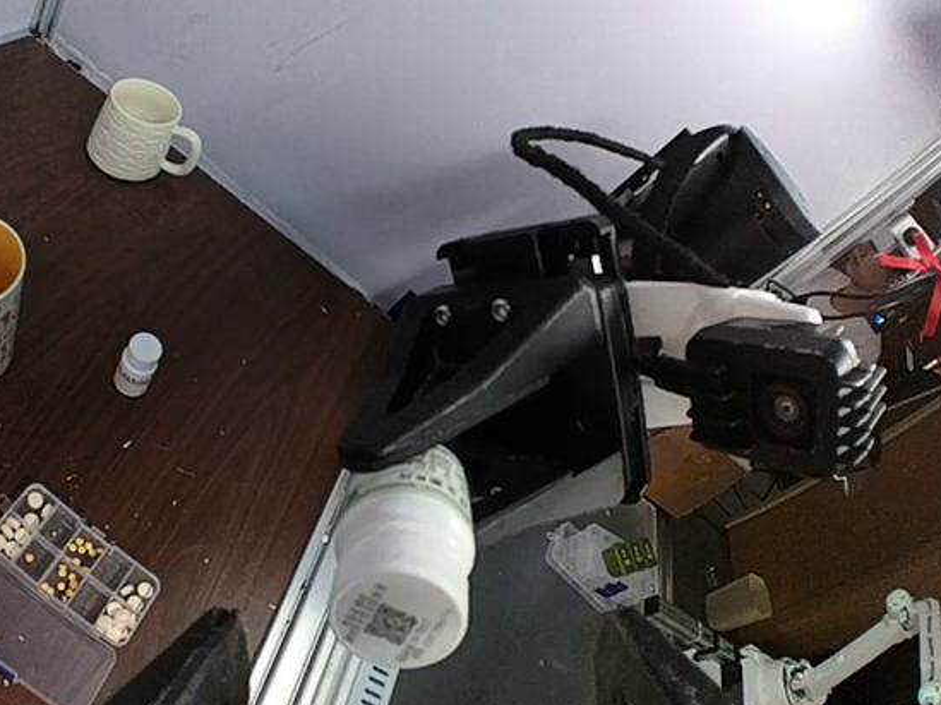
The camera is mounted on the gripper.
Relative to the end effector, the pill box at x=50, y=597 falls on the left.
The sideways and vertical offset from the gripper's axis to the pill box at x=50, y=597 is 265 mm to the left and 213 mm down.
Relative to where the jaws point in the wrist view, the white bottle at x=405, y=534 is 12 mm up.
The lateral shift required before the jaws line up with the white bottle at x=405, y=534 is 4 mm to the left.
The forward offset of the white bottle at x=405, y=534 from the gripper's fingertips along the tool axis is 17 mm.
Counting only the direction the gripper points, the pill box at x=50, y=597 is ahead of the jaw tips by 158 mm.
